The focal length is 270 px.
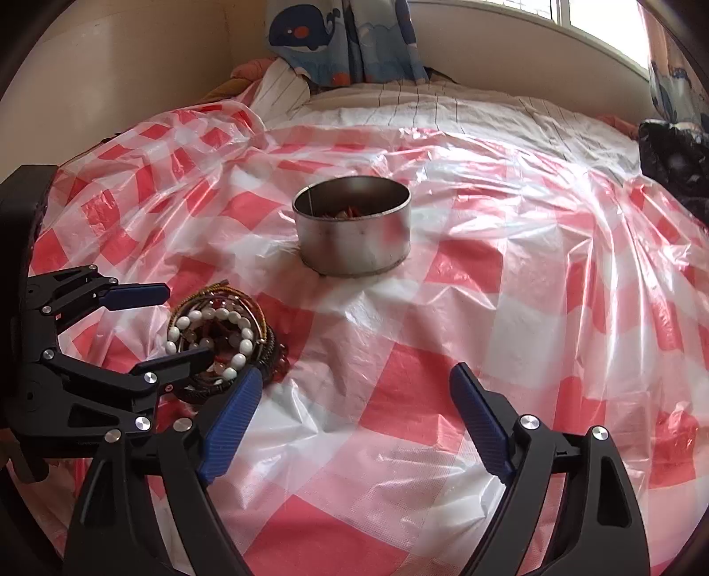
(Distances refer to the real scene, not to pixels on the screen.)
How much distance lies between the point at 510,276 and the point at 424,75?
3.035 ft

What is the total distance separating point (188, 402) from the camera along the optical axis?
134mm

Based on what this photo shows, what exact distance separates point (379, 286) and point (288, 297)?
0.067 metres

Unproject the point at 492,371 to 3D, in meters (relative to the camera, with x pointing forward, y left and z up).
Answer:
(0.140, -0.080, -0.042)

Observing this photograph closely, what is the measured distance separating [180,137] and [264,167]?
289 millimetres

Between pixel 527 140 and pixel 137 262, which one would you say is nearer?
pixel 137 262

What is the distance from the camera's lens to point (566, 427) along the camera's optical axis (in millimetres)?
97

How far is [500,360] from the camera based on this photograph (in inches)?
5.62

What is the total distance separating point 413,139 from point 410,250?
0.268m

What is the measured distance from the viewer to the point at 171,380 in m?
0.110

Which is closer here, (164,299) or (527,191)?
(164,299)

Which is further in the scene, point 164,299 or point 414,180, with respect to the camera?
point 414,180

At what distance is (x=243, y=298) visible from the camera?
0.564 feet

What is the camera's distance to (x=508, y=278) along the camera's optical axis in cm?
17.3

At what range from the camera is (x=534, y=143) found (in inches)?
17.25

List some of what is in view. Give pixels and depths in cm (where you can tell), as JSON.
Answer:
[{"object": "plastic sheet", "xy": [487, 310], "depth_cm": 16.2}, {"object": "whale-print curtain", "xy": [346, 40]}, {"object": "striped bedsheet", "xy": [443, 106], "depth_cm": 55.5}]

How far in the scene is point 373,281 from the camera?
7.92 inches

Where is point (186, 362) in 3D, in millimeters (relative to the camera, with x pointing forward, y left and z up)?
(122, 89, -34)
